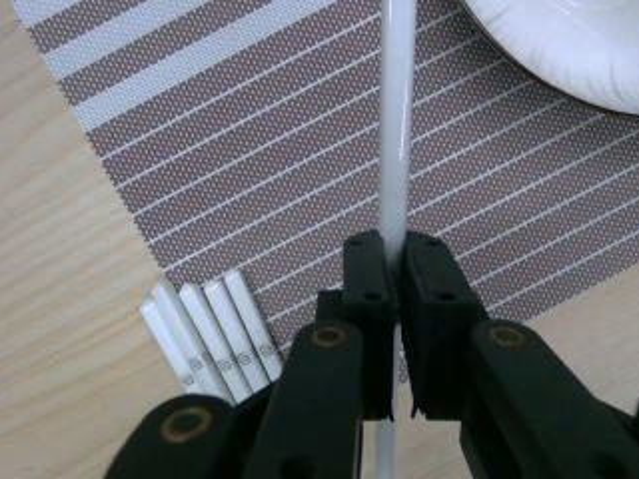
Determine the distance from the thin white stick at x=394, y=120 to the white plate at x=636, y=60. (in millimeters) About 138 mm
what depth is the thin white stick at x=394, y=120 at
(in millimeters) About 84 mm
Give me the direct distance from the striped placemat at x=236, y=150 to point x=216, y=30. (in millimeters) About 48 mm
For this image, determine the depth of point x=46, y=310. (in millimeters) About 189 mm
